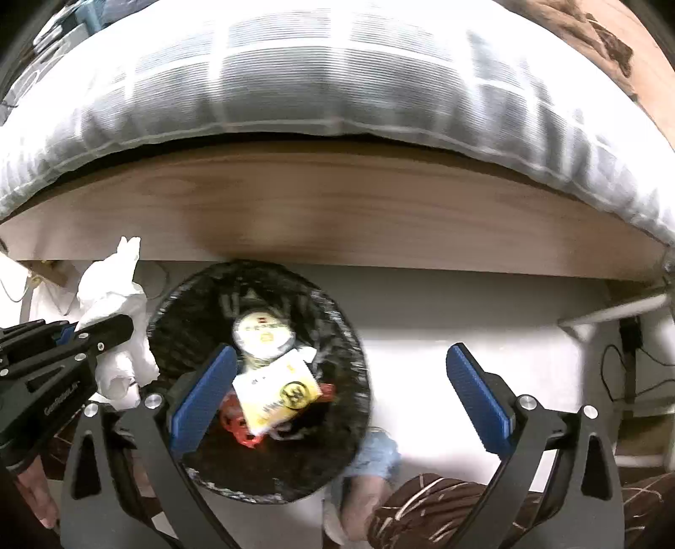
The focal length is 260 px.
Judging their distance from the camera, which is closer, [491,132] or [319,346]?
[491,132]

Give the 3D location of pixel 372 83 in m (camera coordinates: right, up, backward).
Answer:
(0.011, 0.074, -0.080)

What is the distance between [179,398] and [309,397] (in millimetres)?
278

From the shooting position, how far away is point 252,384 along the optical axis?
0.991 ft

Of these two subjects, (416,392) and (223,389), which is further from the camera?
(416,392)

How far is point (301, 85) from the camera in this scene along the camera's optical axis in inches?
3.11

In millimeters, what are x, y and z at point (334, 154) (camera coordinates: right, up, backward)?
(-5, 69, -137)

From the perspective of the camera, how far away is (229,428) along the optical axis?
32.5cm

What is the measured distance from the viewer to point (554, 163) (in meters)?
0.099

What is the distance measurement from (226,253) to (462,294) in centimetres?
50.2

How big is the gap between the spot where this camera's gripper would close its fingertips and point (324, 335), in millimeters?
182

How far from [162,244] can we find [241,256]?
9.7cm

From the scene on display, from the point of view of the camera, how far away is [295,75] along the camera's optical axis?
76 millimetres

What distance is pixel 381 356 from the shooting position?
503 mm

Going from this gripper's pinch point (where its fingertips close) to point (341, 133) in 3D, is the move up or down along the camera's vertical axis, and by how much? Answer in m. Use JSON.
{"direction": "up", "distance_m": 0.101}

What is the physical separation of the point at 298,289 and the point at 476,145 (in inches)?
8.66

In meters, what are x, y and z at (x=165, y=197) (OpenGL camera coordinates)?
(-0.140, 0.062, -0.162)

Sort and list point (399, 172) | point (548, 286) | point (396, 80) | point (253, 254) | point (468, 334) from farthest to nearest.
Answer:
point (548, 286) → point (468, 334) → point (253, 254) → point (399, 172) → point (396, 80)

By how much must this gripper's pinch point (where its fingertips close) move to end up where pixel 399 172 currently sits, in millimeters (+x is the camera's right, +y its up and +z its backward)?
(33, 100, -20)

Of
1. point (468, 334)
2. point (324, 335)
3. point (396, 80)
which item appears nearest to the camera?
point (396, 80)

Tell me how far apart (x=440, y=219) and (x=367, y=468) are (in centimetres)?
41.9

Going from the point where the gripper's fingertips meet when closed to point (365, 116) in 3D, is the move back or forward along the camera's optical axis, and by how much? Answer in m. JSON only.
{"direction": "back", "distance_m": 0.036}

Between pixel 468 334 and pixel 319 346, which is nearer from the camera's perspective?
pixel 319 346

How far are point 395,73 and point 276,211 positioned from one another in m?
0.138

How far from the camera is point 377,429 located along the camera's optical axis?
17.42 inches

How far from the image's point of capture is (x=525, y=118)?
3.34 inches

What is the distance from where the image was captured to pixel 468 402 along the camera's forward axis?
87 mm
